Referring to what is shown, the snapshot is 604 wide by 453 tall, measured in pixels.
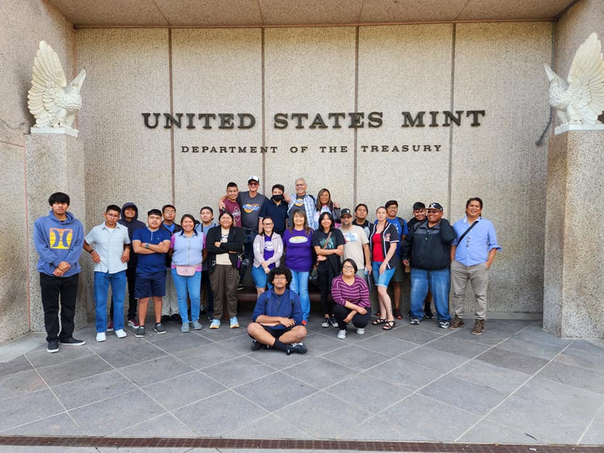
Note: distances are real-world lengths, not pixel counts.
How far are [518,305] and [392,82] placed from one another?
4.50m

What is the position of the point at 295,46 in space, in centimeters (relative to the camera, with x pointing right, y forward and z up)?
(-12, 675, 318)

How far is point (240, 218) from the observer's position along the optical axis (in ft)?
20.1

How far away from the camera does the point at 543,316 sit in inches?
240

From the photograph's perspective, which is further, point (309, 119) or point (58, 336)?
point (309, 119)

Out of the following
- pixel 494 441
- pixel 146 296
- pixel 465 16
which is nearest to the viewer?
pixel 494 441

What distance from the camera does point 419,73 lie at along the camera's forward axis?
6.68m

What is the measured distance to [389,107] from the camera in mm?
6762

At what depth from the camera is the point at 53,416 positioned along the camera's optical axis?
320 centimetres

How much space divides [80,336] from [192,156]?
3.38m

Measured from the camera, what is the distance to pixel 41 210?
17.9 feet

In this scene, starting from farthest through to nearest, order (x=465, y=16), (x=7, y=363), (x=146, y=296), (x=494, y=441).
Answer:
(x=465, y=16), (x=146, y=296), (x=7, y=363), (x=494, y=441)

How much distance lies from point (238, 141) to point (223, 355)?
151 inches

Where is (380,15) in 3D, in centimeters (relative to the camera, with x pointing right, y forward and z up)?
(132, 639, 354)

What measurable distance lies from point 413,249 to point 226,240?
2830 mm

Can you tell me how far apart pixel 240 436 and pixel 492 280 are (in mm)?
5466

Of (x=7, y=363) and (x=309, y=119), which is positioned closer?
(x=7, y=363)

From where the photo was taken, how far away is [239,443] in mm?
2822

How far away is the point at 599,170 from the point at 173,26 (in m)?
7.02

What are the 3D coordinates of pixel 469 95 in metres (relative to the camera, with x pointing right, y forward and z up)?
(2.92, 6.64, 2.27)

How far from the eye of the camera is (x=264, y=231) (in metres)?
5.66

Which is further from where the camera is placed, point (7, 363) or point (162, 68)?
point (162, 68)

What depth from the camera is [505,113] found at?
259 inches
